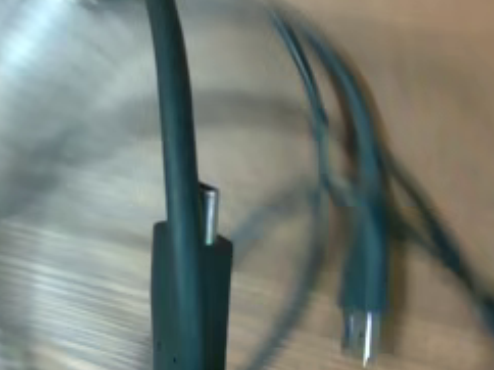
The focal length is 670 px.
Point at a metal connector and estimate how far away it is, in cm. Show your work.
Pixel: (364, 324)
Edge pixels: (359, 362), (363, 311)
Size in the image = √((363 − 359)² + (362 − 311)²) = 51 px
Actual size ≈ 1.6 cm
Depth = focal length × actual size / size in the image = 670 × 1.6 / 51 = 21.0 cm
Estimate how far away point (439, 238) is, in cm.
19.4
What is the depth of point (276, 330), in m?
0.209
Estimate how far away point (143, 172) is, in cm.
22.0
